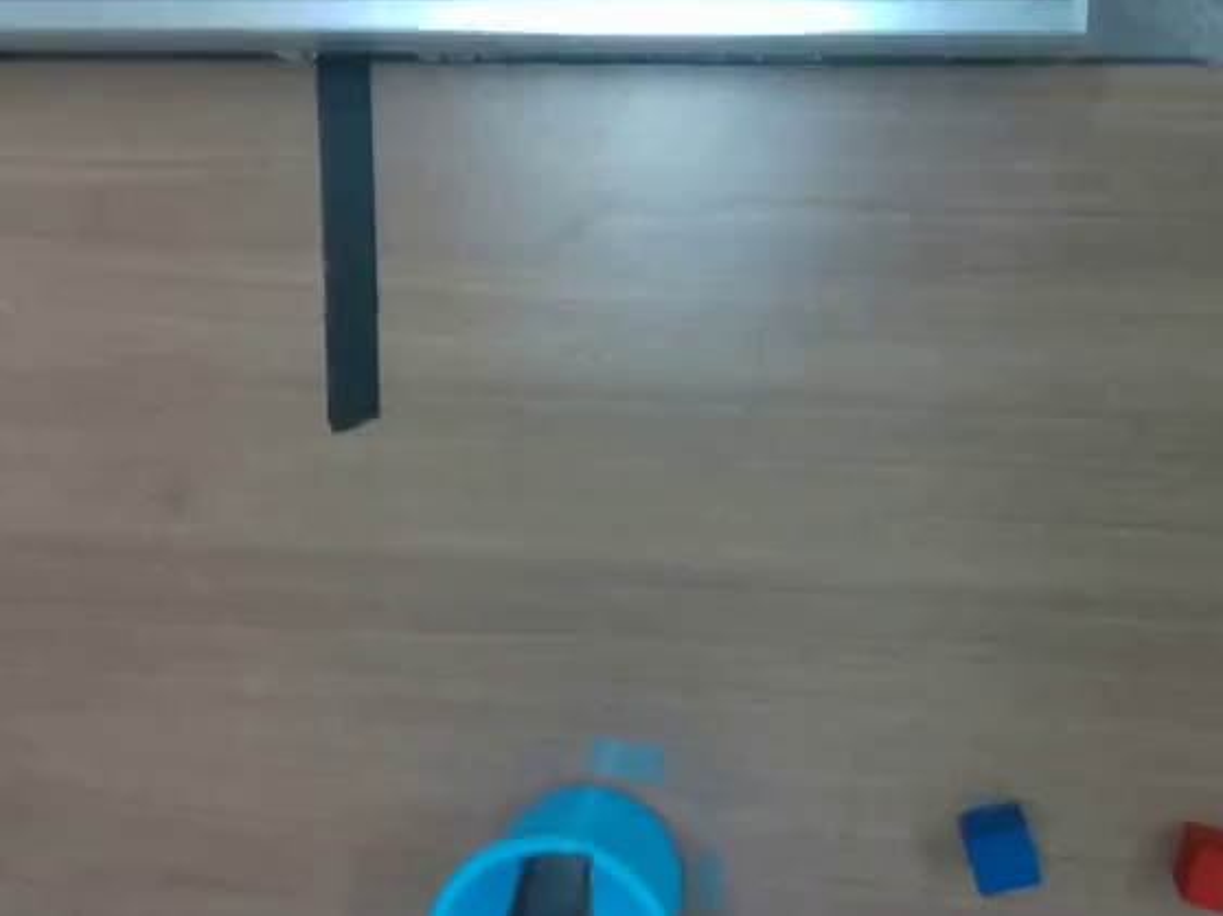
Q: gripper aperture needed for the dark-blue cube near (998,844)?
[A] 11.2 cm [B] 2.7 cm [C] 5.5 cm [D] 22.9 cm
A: [B] 2.7 cm
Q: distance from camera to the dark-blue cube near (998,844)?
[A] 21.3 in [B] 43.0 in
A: [A] 21.3 in
